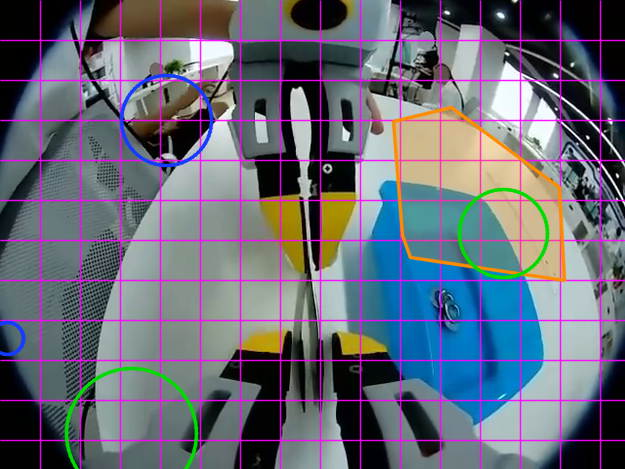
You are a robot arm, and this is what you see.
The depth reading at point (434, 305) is 137 millimetres.
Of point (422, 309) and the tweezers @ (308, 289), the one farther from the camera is the tweezers @ (308, 289).
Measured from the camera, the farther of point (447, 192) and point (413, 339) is point (447, 192).
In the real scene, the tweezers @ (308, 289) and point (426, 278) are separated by 99 millimetres, point to point.
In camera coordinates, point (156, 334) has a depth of 107 millimetres.
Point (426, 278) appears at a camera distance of 153 millimetres.
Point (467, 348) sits 115 millimetres from the camera.
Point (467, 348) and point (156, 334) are 240 millimetres apart.
